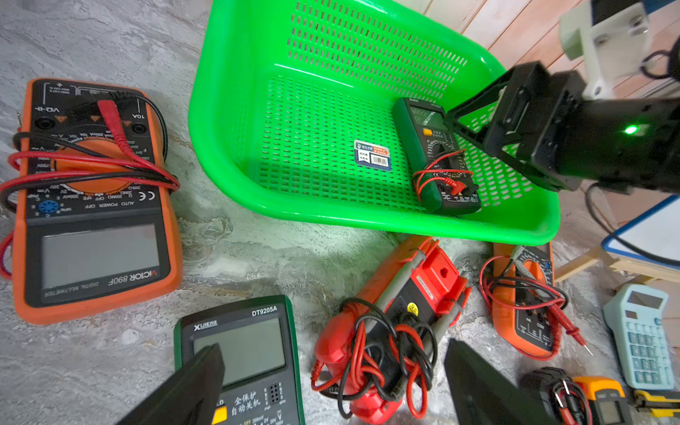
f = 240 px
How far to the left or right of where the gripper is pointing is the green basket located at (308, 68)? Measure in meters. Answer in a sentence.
Lining my fingers up with the green basket located at (308, 68) takes a sideways move of 0.034 m left.
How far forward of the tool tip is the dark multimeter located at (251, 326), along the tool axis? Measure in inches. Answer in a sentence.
Measured along the approach axis, the fingertips are short of the dark multimeter located at (251, 326) by 2.7 in.
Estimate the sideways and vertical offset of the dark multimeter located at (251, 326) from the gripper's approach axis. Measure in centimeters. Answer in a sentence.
To center the dark multimeter located at (251, 326) on the tool axis, the gripper moves 6.4 cm left and 6.7 cm down.
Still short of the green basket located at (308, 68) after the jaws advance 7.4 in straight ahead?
yes
